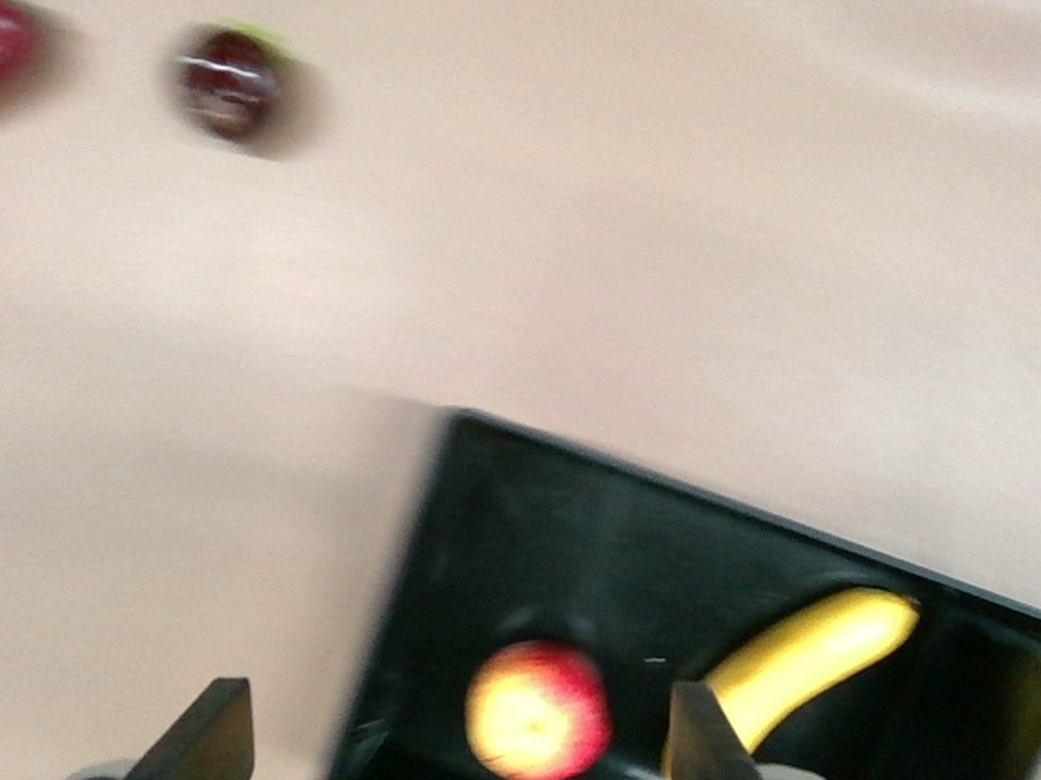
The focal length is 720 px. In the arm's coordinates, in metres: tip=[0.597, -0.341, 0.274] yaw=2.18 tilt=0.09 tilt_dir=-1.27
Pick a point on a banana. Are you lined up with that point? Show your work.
Banana: at (850, 630)
Spot straight below the gripper: (529, 521)
Gap right in the image ≈ 0.181 m
Gap up in the image ≈ -0.058 m
Image right, in the arm's axes = (cos(yaw), sin(yaw)) = (cos(2.18), sin(2.18)) = (-0.572, 0.820)
Image up, in the arm's axes = (-sin(yaw), cos(yaw)) = (-0.820, -0.572)
Move = gap right × image right + gap up × image up = 0.181 × (-0.572, 0.820) + (-0.058) × (-0.820, -0.572) = (-0.056, 0.182) m
New position = tip + move = (0.597, -0.341) + (-0.056, 0.182) = (0.541, -0.159) m
Length of the move = √((-0.056)² + 0.182²) = 0.190 m
Lined up (within 0.02 m)? 0.190 ≥ 0.02, so no
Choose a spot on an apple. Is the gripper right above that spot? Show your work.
Apple: at (539, 718)
Spot straight below the gripper: (529, 521)
Gap right in the image ≈ 0.006 m
Gap up in the image ≈ -0.099 m
Image right, in the arm's axes = (cos(yaw), sin(yaw)) = (cos(2.18), sin(2.18)) = (-0.572, 0.820)
Image up, in the arm's axes = (-sin(yaw), cos(yaw)) = (-0.820, -0.572)
Move = gap right × image right + gap up × image up = 0.006 × (-0.572, 0.820) + (-0.099) × (-0.820, -0.572) = (0.078, 0.062) m
New position = tip + move = (0.597, -0.341) + (0.078, 0.062) = (0.675, -0.279) m
Length of the move = √(0.078² + 0.062²) = 0.100 m
Lined up (within 0.02 m)? 0.100 ≥ 0.02, so no
